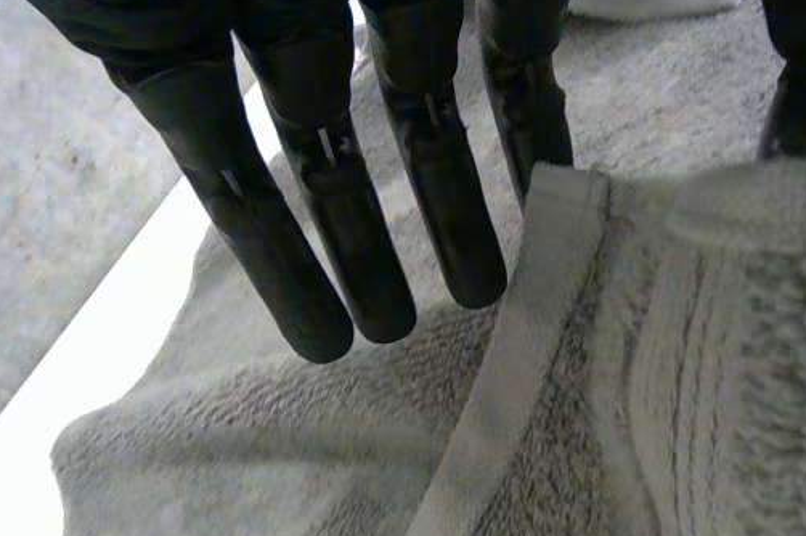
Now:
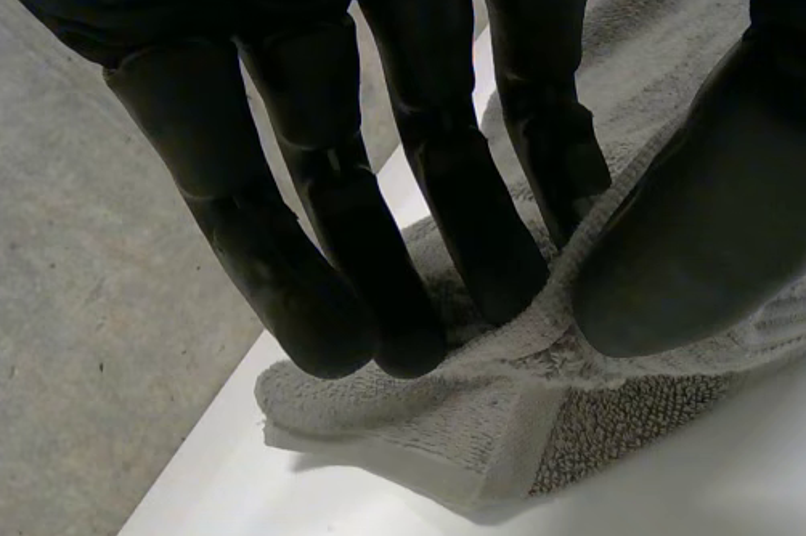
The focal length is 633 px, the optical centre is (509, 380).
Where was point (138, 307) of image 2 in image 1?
out of view
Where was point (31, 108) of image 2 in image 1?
out of view
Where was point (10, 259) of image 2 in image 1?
out of view
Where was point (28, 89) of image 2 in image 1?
out of view
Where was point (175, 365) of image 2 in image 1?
out of view
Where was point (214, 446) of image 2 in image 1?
out of view
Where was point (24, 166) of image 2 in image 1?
out of view
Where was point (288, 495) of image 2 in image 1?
out of view
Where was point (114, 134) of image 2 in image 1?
out of view
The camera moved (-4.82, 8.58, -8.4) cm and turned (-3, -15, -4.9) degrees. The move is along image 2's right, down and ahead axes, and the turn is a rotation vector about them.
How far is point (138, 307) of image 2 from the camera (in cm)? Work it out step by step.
Match in image 1: out of view, so can't triangulate
Depth by eye ≈ 60.5 cm
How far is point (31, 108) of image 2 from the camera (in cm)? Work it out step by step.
Match in image 1: out of view, so can't triangulate
Depth by eye ≈ 54.9 cm
